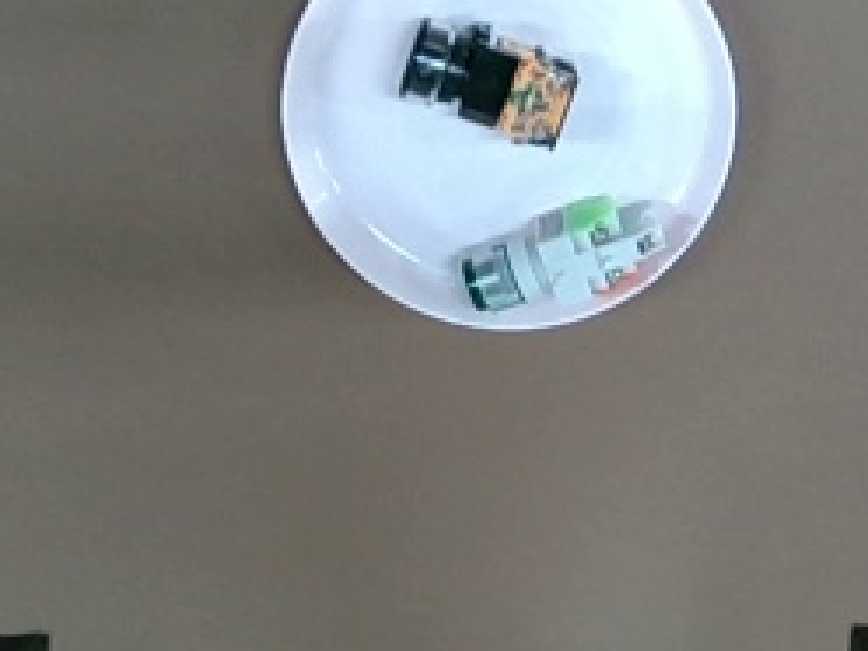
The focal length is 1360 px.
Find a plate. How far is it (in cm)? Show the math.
Location: (411, 190)
Opposite edges: (281, 110), (733, 110)
Apparent size = 733 - 281 = 452 px
Real size ≈ 18.5 cm
Distance = focal length * real size / apparent size = 1360 * 18.5 / 452 = 55.7 cm
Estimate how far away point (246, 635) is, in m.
0.641
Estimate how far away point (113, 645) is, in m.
0.643
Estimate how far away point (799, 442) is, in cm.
61.0
